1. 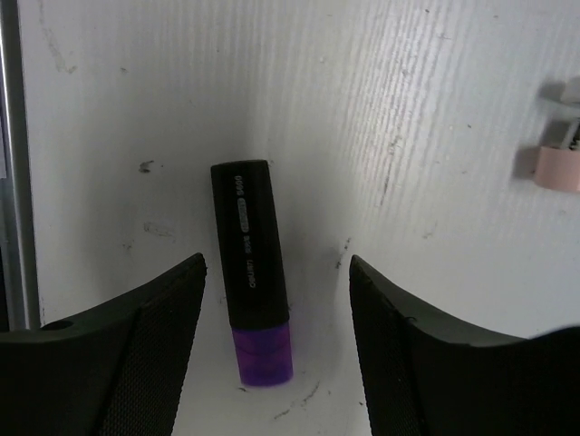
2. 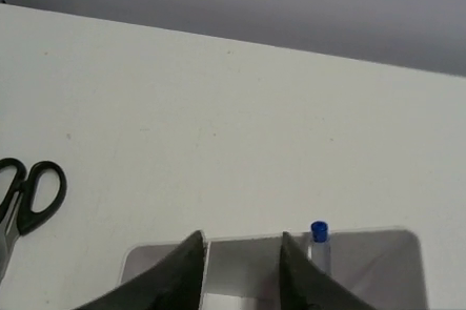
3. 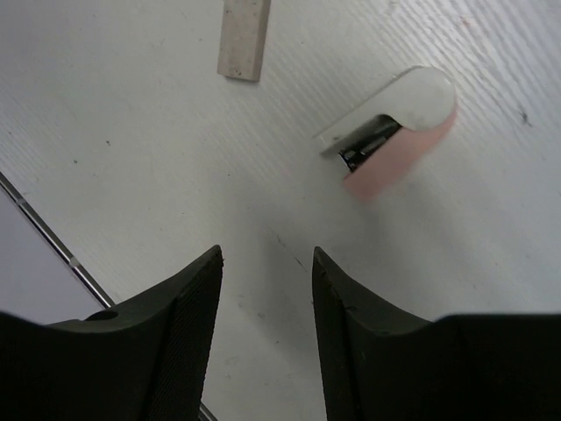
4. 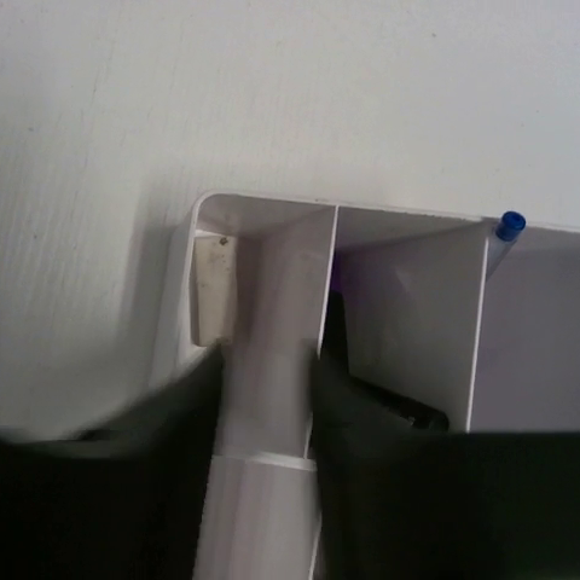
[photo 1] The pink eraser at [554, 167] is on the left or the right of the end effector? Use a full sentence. With respect to the fingers, the pink eraser at [554, 167] is located on the right.
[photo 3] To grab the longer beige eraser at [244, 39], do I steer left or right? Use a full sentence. The side of the gripper that the longer beige eraser at [244, 39] is on is the left.
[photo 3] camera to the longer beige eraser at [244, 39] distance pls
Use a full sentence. Measured from the camera, the longer beige eraser at [244, 39] is 17.1 cm away.
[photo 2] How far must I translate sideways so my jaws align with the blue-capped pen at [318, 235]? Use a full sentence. The side offset from the fingertips to the blue-capped pen at [318, 235] works out to 3.5 cm right.
